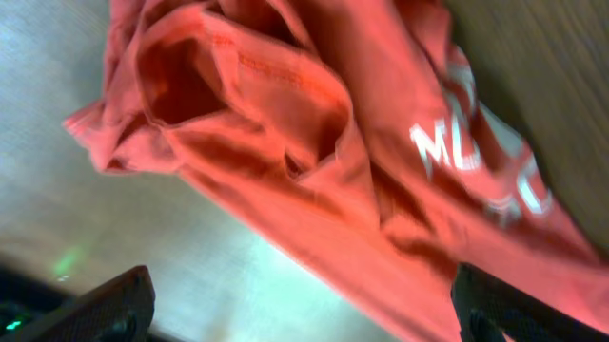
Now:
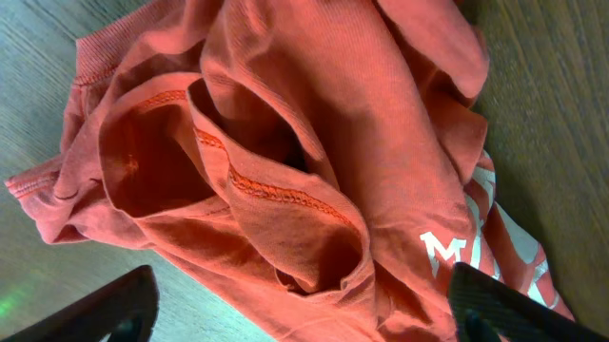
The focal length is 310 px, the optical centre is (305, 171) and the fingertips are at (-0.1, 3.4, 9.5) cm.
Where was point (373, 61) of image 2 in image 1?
out of view
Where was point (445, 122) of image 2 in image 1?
[413, 13]
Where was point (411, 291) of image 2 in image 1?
[410, 195]
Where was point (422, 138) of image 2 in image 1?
[391, 24]
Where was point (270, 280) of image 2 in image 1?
[284, 190]
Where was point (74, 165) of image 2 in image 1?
[117, 95]
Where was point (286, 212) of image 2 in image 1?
[285, 92]
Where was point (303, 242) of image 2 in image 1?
[301, 121]
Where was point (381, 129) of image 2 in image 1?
[356, 21]
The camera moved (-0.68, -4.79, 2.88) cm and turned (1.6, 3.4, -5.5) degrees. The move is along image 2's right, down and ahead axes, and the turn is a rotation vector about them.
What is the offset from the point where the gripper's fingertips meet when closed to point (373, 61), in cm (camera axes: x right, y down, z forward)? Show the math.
In image 1: out of view, so can't triangulate
Depth ≈ 9.2 cm
Right of the camera = (x - centre x) * depth / focal length = (373 - 305) * 9.2 / 310 = 2.0 cm
Down from the camera = (y - centre y) * depth / focal length = (61 - 171) * 9.2 / 310 = -3.3 cm
Offset = (right, down, depth) - fingertips = (2.0, -3.3, 9.2) - (-0.1, 3.4, 9.5) = (2.1, -6.7, -0.3) cm
Is that point where the fingertips would close? no
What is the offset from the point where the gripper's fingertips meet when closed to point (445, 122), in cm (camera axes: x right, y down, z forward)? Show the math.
In image 1: (413, 13)
Lens distortion: small
Corrected for the turn = (413, 13) rotated by (-1.6, -3.4, 5.5) degrees = (405, 37)
Parallax in y = 37 - 122 = -85 px
Pixels from centre = 37 - 171 = -134 px
Depth = (focal length * move down - pixels from centre * move ahead) / parallax = (310 * (-4.79) - (-134) * 2.88) / (-85) = (-1484.9 - (-385.92)) / (-85) = -1098.98 / (-85) = 12.9 cm
Right of the camera = (x - centre x) * depth / focal length = (445 - 305) * 12.9 / 310 = 5.8 cm
Down from the camera = (y - centre y) * depth / focal length = (122 - 171) * 12.9 / 310 = -2.0 cm
Offset = (right, down, depth) - fingertips = (5.8, -2.0, 12.9) - (-0.1, 3.4, 9.5) = (5.9, -5.4, 3.4) cm
Is that point where the fingertips would close? no
